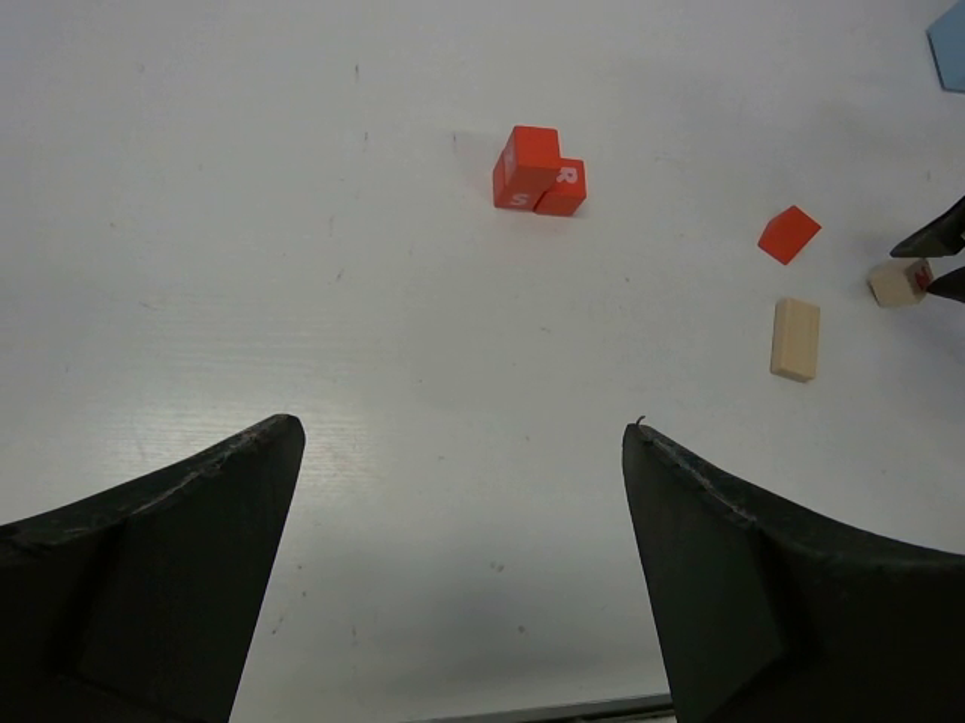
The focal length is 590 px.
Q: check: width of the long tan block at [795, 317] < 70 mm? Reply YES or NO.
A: YES.
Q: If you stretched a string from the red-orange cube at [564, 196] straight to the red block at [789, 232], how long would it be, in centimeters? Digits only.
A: 19.2
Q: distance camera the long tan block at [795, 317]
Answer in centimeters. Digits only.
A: 44.6
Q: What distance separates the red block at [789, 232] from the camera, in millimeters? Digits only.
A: 459
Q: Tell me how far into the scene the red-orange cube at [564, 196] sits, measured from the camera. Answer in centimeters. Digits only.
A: 40.6
